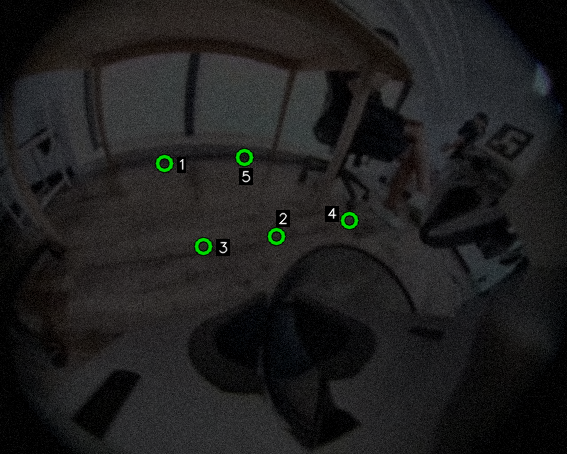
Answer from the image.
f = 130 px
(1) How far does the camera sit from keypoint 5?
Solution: 94.8 centimeters
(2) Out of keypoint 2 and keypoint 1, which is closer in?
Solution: keypoint 2
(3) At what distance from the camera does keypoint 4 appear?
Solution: 76.0 centimeters
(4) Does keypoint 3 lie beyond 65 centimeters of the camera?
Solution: no
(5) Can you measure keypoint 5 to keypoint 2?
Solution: 77.3 centimeters
